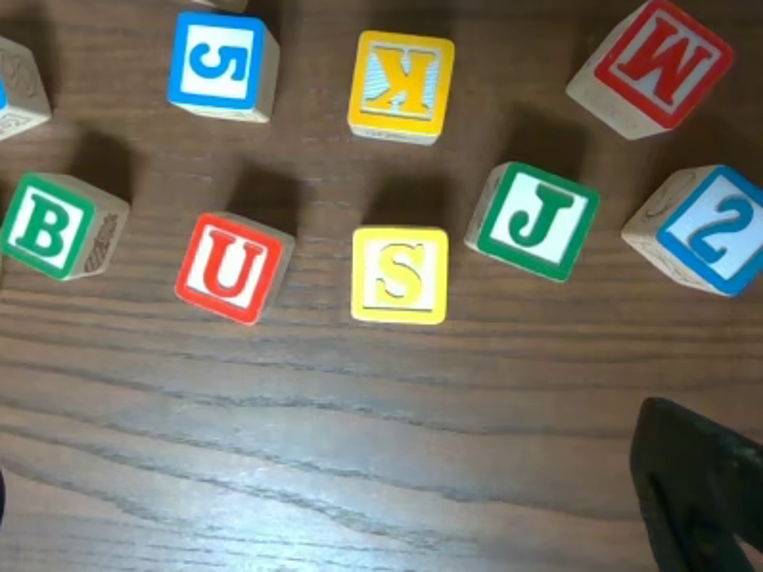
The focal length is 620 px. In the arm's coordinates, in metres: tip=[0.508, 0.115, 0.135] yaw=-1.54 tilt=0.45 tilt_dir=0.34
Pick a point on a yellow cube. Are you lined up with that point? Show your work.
Yellow cube: pixel (399, 294)
Spot straight below the gripper: (352, 339)
Gap right in the picture ≈ 0.018 m
Gap up in the picture ≈ 0.019 m
Picture right, in the arm's axes = (cos(yaw), sin(yaw)) = (cos(-1.54), sin(-1.54)) = (0.031, -1.000)
Picture up, in the arm's axes = (-sin(yaw), cos(yaw)) = (1.000, 0.031)
Move = gap right × picture right + gap up × picture up = 0.018 × (0.031, -1.000) + 0.019 × (1.000, 0.031) = (0.020, -0.017) m
Goal = tip + move = (0.508, 0.115) + (0.020, -0.017) = (0.528, 0.098) m
Length of the move = √(0.020² + (-0.017)²) = 0.026 m
Lined up (within 0.02 m)? 0.026 ≥ 0.02, so no
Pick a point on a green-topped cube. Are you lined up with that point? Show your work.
Green-topped cube: pixel (535, 212)
Spot straight below the gripper: (352, 339)
Gap right in the picture ≈ 0.058 m
Gap up in the picture ≈ 0.046 m
Picture right, in the arm's axes = (cos(yaw), sin(yaw)) = (cos(-1.54), sin(-1.54)) = (0.031, -1.000)
Picture up, in the arm's axes = (-sin(yaw), cos(yaw)) = (1.000, 0.031)
Move = gap right × picture right + gap up × picture up = 0.058 × (0.031, -1.000) + 0.046 × (1.000, 0.031) = (0.048, -0.057) m
Goal = tip + move = (0.508, 0.115) + (0.048, -0.057) = (0.556, 0.058) m
Length of the move = √(0.048² + (-0.057)²) = 0.075 m
Lined up (within 0.02 m)? 0.075 ≥ 0.02, so no
